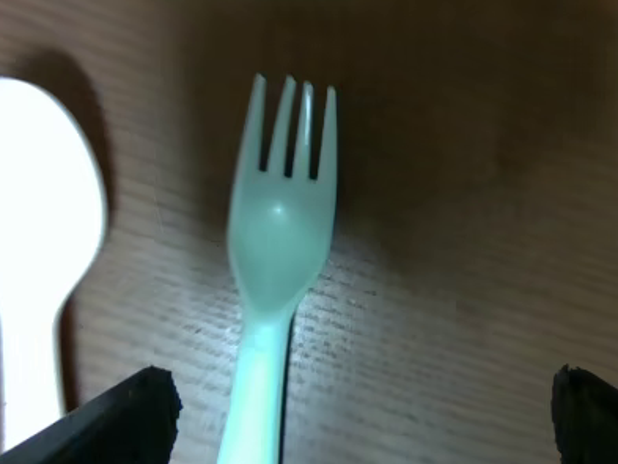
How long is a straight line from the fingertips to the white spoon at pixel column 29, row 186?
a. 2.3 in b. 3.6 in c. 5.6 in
b
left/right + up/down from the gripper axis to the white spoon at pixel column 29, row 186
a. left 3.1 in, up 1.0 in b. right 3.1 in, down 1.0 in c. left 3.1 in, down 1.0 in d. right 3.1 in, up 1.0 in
a
